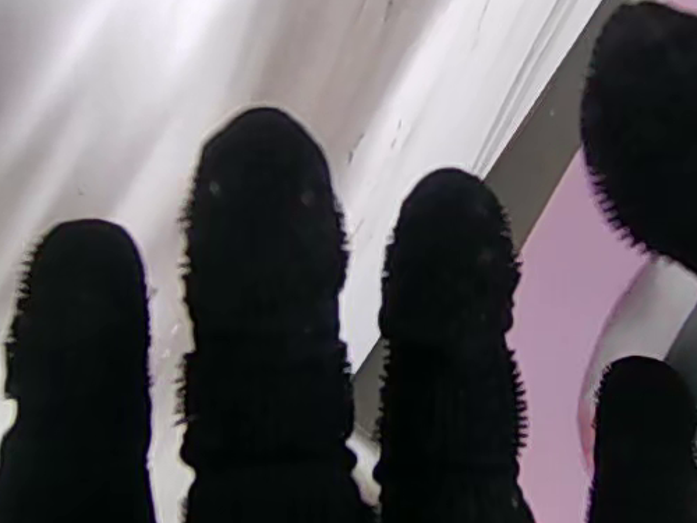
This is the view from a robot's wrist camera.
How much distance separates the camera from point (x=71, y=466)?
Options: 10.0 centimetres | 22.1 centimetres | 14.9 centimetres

10.0 centimetres

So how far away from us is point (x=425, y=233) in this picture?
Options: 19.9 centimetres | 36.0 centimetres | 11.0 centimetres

11.0 centimetres

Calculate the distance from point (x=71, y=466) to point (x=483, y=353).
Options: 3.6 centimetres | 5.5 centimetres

5.5 centimetres

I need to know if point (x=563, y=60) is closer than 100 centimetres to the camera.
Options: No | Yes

Yes

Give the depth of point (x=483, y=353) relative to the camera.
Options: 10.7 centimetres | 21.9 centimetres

10.7 centimetres

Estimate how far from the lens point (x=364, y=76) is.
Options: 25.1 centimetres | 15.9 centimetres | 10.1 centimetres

25.1 centimetres

